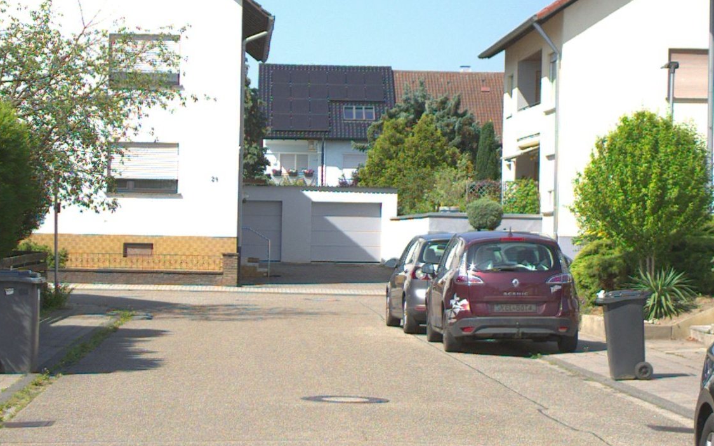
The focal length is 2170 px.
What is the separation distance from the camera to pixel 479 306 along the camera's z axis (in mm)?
28707

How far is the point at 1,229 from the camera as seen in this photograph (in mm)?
29363

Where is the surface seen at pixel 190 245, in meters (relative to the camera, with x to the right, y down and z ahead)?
(-4.38, 0.58, 56.85)

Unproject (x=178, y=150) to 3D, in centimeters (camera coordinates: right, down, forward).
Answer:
(-468, -190, 5685)

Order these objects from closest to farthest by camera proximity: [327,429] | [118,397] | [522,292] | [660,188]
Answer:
[327,429], [118,397], [522,292], [660,188]

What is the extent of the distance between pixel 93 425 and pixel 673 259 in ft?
60.1

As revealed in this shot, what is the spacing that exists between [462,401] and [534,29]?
41052 mm

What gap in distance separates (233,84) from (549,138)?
1117cm

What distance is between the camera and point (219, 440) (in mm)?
15809

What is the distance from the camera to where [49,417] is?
58.1ft

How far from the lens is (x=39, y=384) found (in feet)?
69.6

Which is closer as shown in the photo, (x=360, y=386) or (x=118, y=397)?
(x=118, y=397)

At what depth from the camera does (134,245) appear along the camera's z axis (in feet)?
186

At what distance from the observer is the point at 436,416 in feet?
60.2

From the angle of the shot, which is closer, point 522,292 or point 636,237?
point 522,292

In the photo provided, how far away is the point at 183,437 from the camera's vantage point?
16021 millimetres

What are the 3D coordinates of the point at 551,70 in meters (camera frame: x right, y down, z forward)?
(5.91, -4.59, 66.44)

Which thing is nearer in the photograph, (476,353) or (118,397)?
(118,397)

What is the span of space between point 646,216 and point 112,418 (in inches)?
664

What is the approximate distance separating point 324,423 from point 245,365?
24.8 ft

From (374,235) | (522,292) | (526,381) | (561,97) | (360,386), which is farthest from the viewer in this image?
(374,235)

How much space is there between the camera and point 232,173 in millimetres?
56832

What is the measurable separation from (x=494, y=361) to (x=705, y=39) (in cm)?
3191
